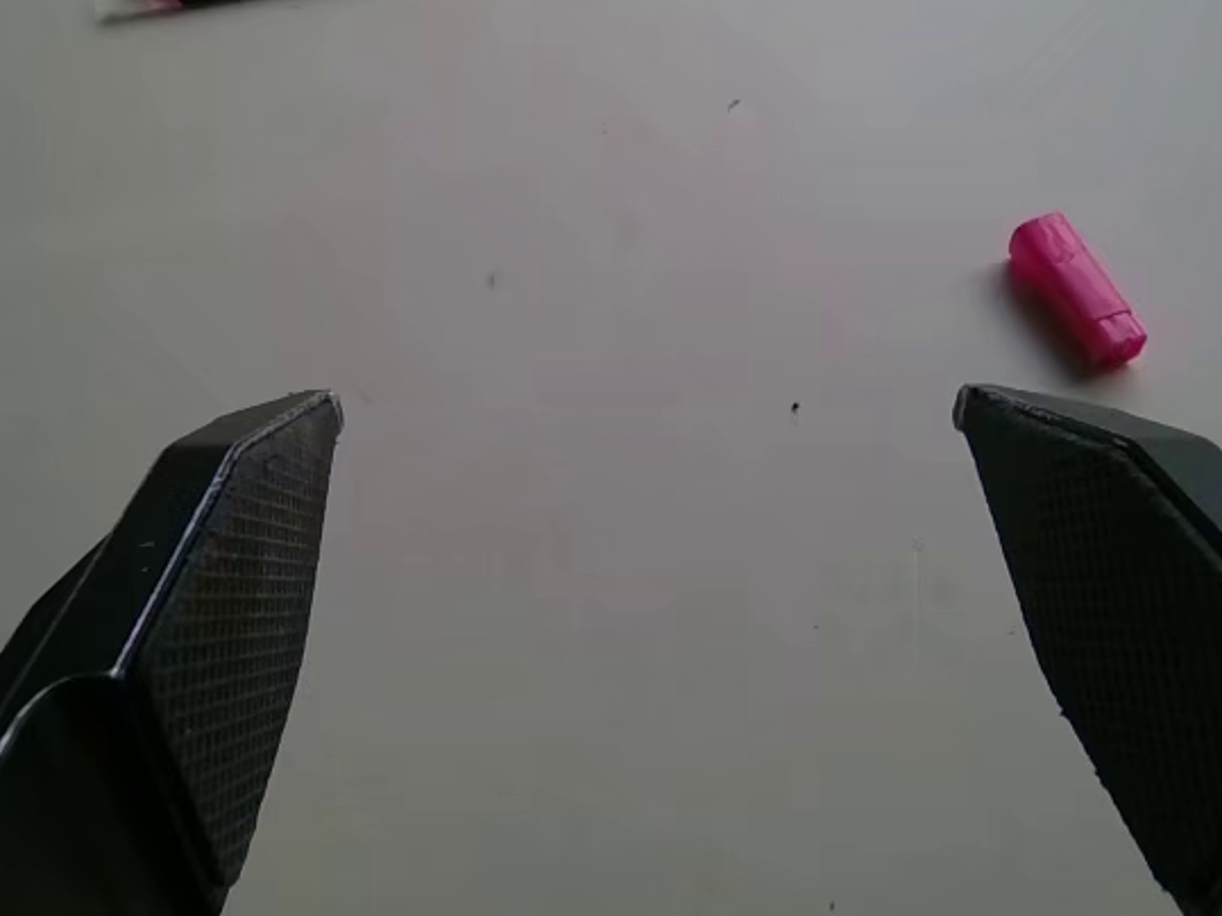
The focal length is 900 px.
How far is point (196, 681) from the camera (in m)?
0.064
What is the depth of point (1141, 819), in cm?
7.1
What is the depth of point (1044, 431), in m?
0.085
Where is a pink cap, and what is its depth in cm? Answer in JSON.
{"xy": [1053, 259], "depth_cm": 18.6}
